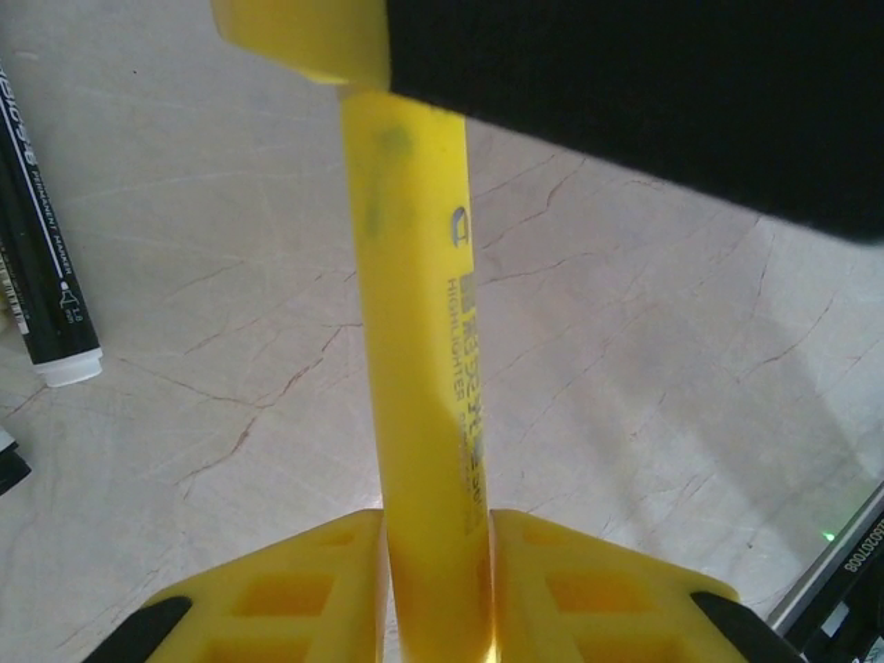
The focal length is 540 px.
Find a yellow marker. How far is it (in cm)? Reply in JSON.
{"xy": [406, 145], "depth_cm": 6.4}
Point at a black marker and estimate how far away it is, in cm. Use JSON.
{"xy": [37, 276], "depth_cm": 13.3}
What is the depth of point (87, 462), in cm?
15.2
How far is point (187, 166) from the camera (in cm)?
15.6
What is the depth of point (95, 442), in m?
0.152
